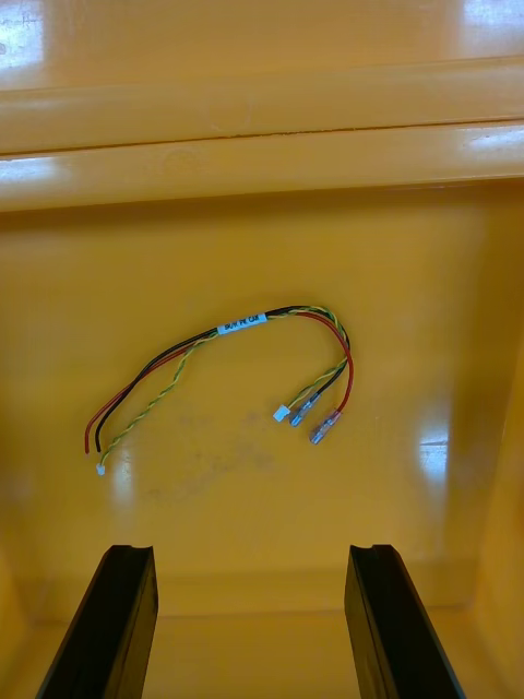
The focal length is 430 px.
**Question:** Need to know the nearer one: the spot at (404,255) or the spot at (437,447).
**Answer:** spot at (404,255)

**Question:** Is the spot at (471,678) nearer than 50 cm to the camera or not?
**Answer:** Yes

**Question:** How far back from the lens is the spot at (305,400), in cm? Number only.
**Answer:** 22.3

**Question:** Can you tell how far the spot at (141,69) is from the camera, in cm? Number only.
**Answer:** 16.7

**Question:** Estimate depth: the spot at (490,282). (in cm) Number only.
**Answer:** 20.2

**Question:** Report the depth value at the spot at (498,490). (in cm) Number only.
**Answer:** 24.7

